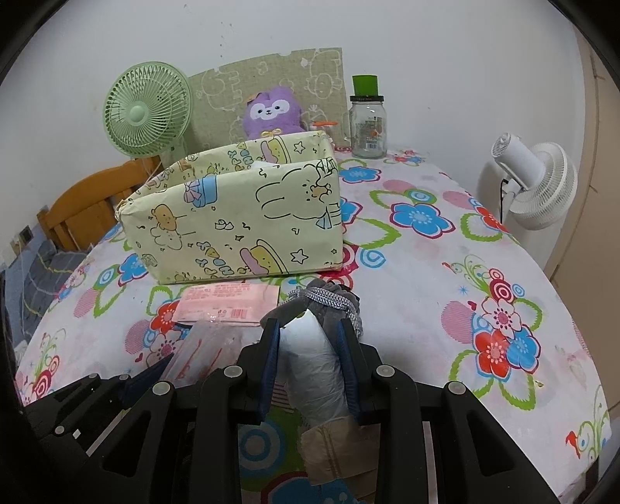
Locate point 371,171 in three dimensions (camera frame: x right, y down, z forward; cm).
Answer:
(11.4, -17.1, 39.8)

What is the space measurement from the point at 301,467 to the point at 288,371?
60 mm

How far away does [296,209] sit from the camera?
16.4 centimetres

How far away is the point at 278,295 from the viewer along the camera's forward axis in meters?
0.19

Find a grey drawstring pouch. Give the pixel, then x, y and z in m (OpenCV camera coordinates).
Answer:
[322, 310], at (0.008, 0.026, 0.135)

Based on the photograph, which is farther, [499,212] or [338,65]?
[499,212]

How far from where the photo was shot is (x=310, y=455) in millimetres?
75

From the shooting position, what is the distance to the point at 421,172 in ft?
1.26

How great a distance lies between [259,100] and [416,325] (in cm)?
55.5

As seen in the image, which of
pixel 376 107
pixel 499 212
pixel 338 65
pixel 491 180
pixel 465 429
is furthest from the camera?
pixel 491 180

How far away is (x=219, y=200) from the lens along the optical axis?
6.18 inches

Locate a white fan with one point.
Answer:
(539, 186)

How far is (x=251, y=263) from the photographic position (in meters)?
0.20

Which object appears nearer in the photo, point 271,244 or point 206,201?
point 206,201

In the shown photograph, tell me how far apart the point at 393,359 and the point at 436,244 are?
5.49 inches

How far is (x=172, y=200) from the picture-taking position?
15.3 cm

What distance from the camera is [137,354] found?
0.16 meters

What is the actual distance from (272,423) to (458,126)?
771 mm

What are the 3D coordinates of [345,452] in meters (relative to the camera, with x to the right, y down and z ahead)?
(0.015, 0.074, 0.072)
